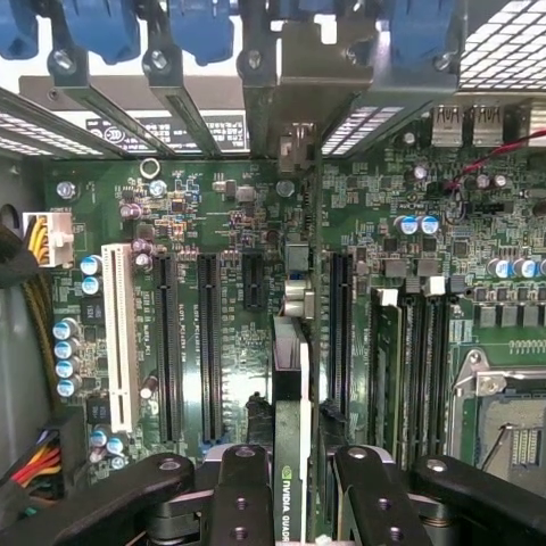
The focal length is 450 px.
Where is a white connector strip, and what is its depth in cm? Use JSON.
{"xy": [115, 255], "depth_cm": 19.7}
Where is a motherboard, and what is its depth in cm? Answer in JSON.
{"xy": [456, 313], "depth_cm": 21.6}
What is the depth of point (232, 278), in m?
0.211
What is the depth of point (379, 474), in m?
0.094
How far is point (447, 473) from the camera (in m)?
0.095
